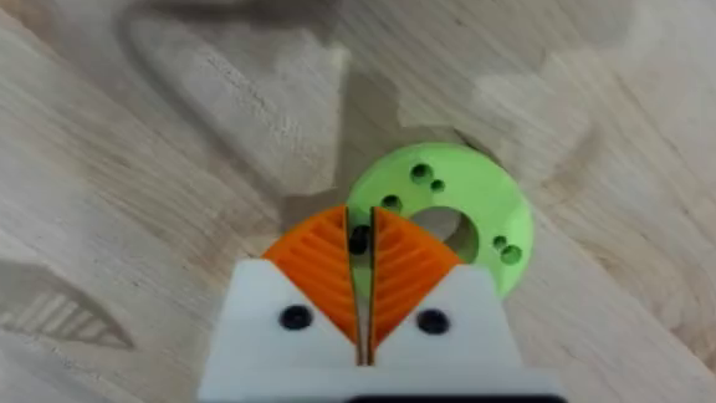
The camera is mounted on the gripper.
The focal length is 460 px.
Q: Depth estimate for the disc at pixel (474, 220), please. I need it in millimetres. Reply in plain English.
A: From the viewpoint of this photo, the disc at pixel (474, 220) is 203 millimetres away.
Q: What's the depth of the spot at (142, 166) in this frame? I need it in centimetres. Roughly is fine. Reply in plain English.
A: From the viewpoint of this photo, the spot at (142, 166) is 21 centimetres away.
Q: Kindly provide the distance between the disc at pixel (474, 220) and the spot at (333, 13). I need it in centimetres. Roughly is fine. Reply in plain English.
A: The distance from the disc at pixel (474, 220) to the spot at (333, 13) is 11 centimetres.
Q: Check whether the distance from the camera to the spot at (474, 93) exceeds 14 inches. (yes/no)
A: no
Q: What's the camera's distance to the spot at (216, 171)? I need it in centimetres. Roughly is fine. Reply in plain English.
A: Seen from the camera, the spot at (216, 171) lies at a depth of 21 centimetres.
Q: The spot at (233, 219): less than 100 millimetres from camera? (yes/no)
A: no
